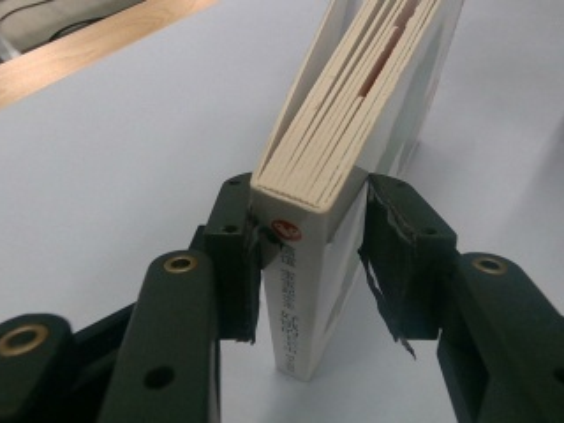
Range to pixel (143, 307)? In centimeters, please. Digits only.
6.4
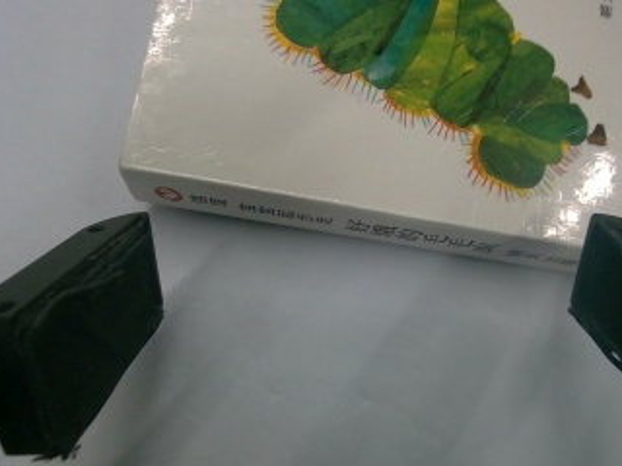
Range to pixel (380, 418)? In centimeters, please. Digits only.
9.5
